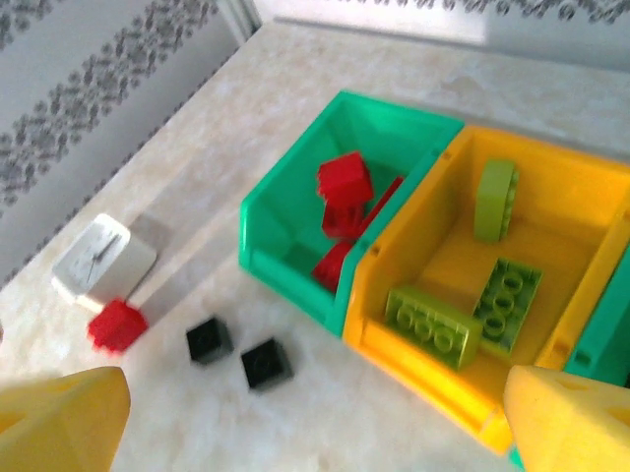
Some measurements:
The lime green brick near (436, 326) would fall on which page of a book spread, left or right, if the image is printed mirrored?
Left.
To tow the orange-yellow container near (569, 226) further from the centre of the photo, which side of it should the rope be tied to, left or right?
Right.
Moving the lime green brick near (436, 326) only sideways to close the gap with the black square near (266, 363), does it go left or right?
Left.
